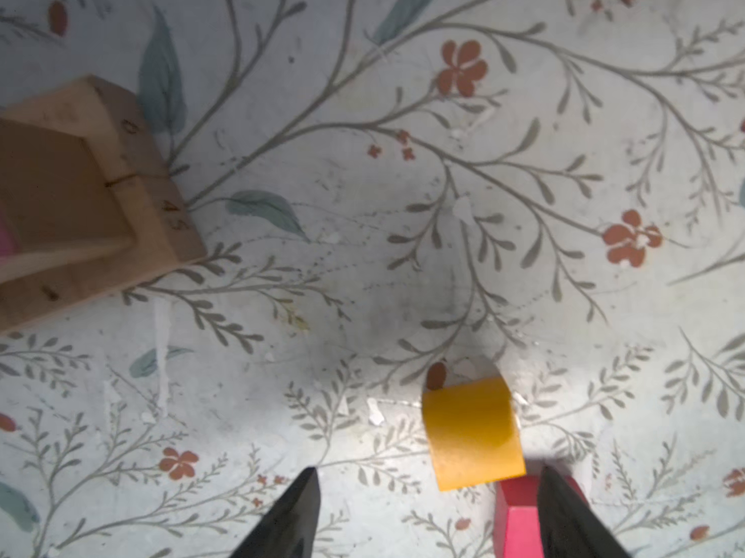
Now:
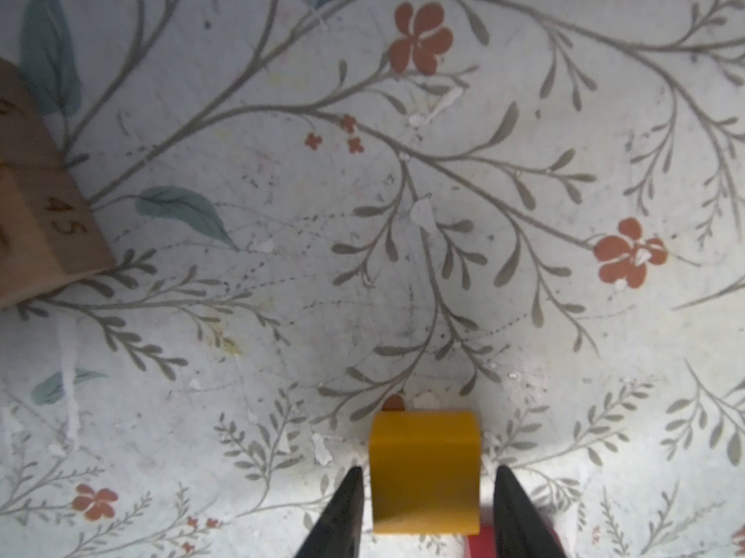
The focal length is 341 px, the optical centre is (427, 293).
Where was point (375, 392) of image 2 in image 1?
[421, 360]
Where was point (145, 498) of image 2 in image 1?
[222, 458]
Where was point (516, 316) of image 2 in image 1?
[539, 292]
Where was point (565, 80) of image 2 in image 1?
[578, 100]
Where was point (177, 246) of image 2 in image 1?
[259, 239]
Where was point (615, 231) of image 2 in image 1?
[619, 220]
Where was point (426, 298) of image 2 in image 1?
[465, 279]
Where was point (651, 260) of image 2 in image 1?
[649, 243]
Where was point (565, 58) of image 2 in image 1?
[577, 82]
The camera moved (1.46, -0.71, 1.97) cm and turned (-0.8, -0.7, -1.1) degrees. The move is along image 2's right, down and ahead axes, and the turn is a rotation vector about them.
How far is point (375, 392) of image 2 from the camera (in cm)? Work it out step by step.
In image 1: (421, 360)
Lens distortion: small
Without the rotation = (421, 360) rotated by (0.8, 0.7, 1.1) degrees = (424, 355)
Parallax in x = 424 - 375 = 49 px
Pixels from centre = 424 - 427 = -3 px
Depth = (focal length · move right - pixels from centre · move ahead) / parallax = (341 · 1.46 - (-3) · 1.97) / 49 = (497.86 - (-5.91)) / 49 = 503.77 / 49 = 10.3 cm
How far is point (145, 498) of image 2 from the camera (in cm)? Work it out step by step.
In image 1: (222, 458)
Lens distortion: small, but non-square pixels can throw off triangulation
Depth ≈ 11.0 cm
